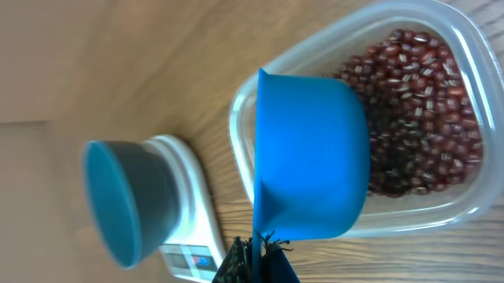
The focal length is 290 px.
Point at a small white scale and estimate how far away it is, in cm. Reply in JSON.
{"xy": [192, 250], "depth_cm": 39.8}
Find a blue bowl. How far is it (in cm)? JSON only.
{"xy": [132, 196], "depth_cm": 30.0}
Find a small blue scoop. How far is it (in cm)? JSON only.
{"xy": [296, 185], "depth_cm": 10.8}
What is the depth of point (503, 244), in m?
0.176
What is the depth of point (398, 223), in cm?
15.4
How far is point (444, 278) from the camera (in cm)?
20.3
